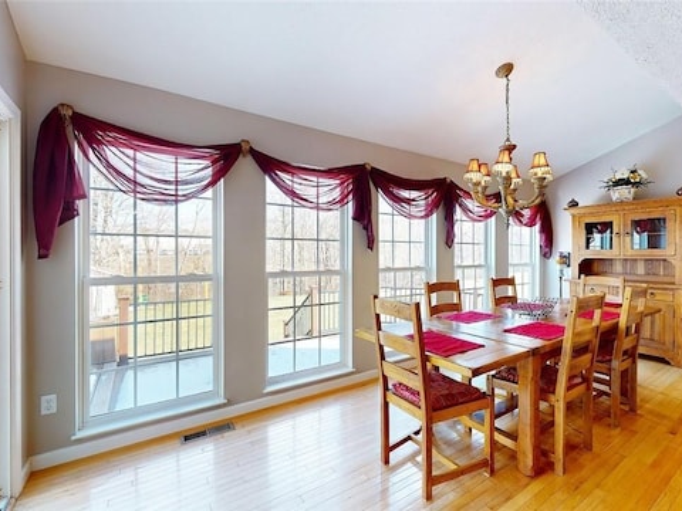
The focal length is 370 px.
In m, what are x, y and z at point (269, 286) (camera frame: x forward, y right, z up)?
(3.24, -0.58, -0.26)

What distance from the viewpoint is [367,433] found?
2632 millimetres

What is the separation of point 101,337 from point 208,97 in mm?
1825

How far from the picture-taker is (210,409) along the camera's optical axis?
2.92 metres

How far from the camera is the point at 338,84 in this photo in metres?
2.86

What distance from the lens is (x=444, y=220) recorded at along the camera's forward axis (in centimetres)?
418

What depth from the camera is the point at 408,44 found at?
2512 mm

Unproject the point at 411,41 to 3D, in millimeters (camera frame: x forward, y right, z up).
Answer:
(2488, 488, 1452)

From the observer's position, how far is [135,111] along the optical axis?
105 inches

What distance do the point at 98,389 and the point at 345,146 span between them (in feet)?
8.79

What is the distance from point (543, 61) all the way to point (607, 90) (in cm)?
98

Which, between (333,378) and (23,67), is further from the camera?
(333,378)

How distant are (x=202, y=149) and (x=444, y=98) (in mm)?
2007

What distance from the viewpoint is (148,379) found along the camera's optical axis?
2858mm

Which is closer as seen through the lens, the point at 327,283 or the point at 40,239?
the point at 40,239

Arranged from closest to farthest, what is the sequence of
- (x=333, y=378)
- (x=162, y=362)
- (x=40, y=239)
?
(x=40, y=239) < (x=162, y=362) < (x=333, y=378)

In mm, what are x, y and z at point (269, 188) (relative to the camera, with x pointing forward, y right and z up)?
(3241, -584, 570)

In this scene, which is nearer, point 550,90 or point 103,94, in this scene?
point 103,94

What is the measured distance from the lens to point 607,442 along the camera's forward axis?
2.29 meters

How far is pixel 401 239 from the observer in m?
4.02

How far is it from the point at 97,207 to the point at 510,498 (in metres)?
3.04

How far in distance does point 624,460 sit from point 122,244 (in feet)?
11.5

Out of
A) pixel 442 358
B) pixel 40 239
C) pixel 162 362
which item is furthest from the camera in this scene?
pixel 162 362
